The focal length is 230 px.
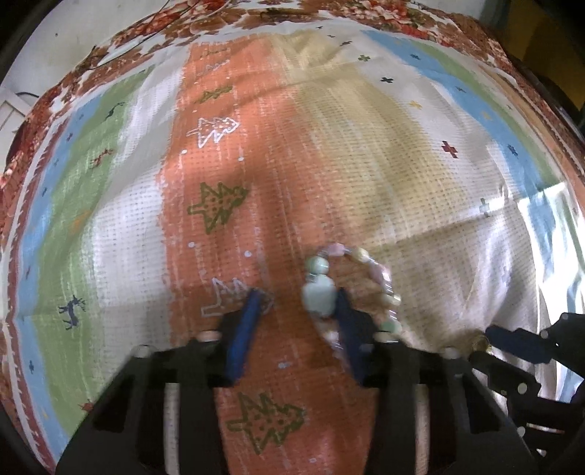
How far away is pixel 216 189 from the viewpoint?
13.8 cm

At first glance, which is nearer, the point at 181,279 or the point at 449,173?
the point at 181,279

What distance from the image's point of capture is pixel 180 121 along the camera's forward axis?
165 millimetres

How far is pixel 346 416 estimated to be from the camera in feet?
0.293

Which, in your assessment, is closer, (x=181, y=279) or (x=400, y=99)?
(x=181, y=279)

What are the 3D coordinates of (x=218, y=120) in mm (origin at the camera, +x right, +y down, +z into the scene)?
(-66, -102, 161)

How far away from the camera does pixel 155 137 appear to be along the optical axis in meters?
0.160

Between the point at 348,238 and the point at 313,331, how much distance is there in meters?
0.054

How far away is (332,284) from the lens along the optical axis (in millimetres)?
115

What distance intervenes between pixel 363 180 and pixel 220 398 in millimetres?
155

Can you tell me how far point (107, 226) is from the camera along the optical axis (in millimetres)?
125

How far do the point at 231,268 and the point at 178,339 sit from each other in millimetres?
52

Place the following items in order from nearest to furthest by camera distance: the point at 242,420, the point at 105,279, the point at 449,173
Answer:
the point at 242,420, the point at 105,279, the point at 449,173

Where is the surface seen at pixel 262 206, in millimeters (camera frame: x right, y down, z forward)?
(-20, -20, 132)

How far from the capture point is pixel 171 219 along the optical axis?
130mm

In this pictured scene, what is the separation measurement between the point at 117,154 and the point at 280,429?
259mm

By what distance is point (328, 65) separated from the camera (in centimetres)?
20.1
